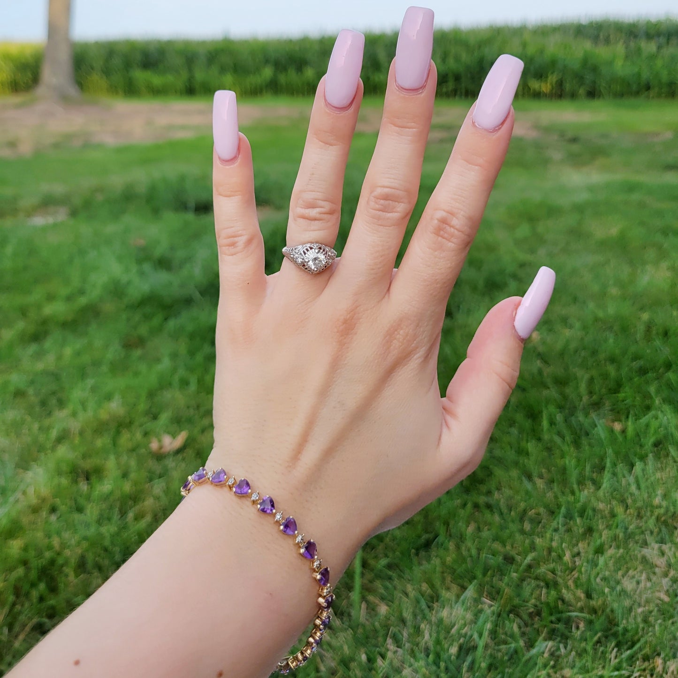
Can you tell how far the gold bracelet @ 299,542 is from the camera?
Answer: I'd estimate 24.9cm.
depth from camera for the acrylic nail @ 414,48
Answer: The camera is 25.6cm from the acrylic nail @ 414,48.
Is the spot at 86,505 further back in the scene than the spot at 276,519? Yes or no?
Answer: Yes
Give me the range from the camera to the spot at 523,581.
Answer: It's 29.7cm away.
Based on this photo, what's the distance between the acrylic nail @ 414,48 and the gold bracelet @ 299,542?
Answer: Estimated: 17.0cm.
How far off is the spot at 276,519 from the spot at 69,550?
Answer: Estimated: 12.3cm.
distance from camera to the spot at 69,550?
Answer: Close to 32.3cm.
